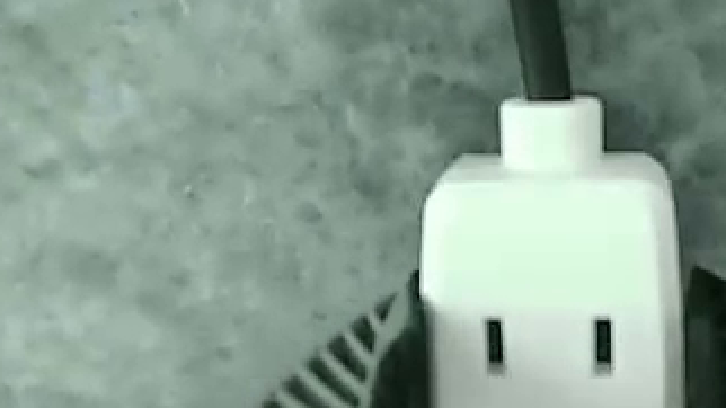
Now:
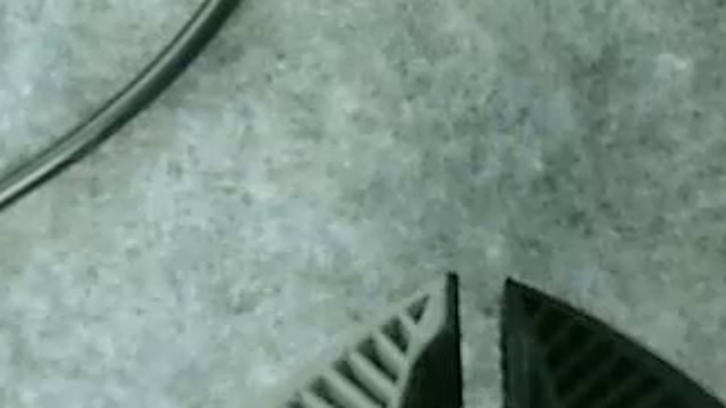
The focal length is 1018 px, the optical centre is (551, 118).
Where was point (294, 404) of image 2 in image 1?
on the gripper
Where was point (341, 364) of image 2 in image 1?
on the gripper
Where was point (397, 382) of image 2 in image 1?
on the gripper
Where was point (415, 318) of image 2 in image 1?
on the gripper
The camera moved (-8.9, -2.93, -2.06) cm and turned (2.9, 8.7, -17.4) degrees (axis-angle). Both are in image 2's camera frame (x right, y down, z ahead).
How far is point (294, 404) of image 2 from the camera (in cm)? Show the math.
Match in image 1: it moves with the camera, so can't triangulate
Estimated depth ≈ 10.0 cm
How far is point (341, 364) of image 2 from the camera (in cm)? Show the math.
Match in image 1: it moves with the camera, so can't triangulate
Estimated depth ≈ 10.7 cm
